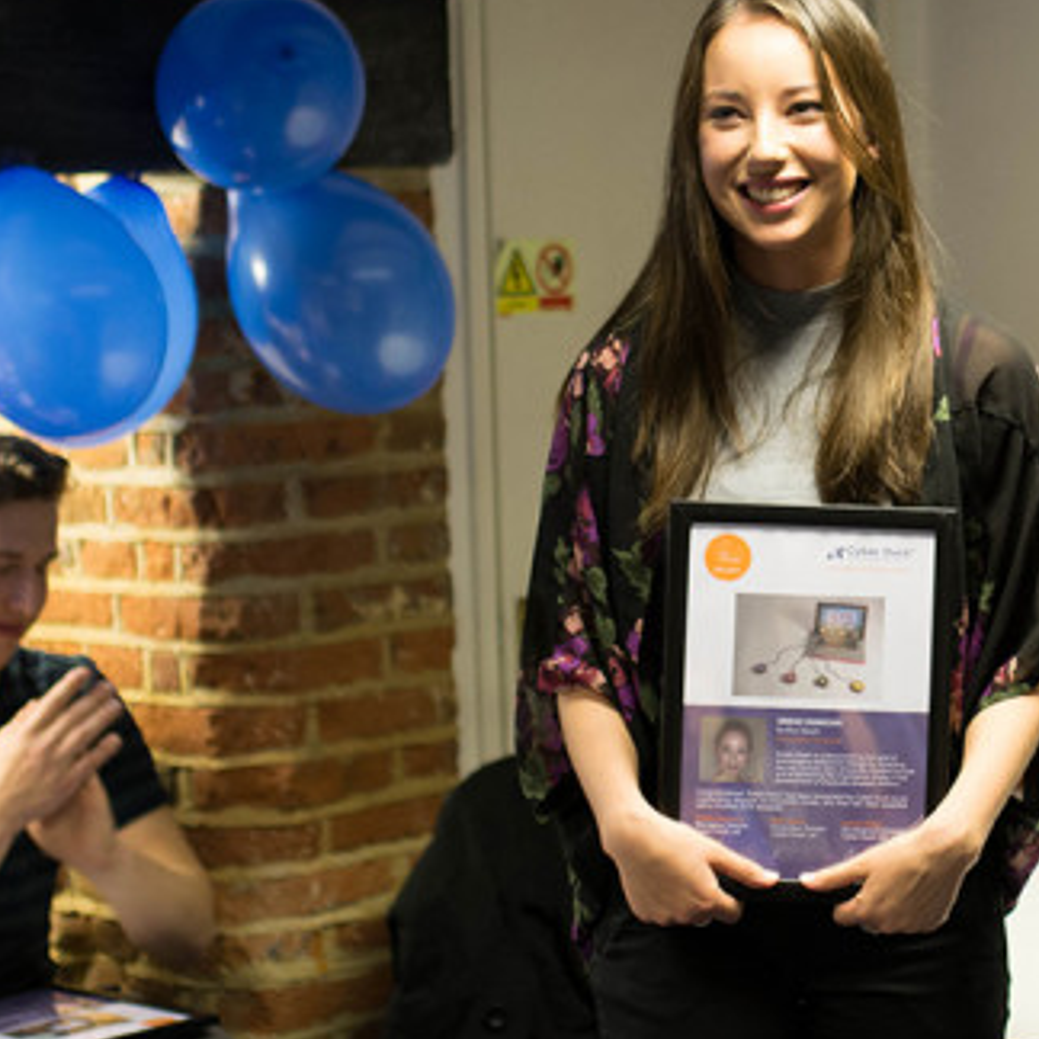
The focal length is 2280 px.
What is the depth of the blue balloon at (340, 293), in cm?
278.7
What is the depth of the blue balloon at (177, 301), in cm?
279.9
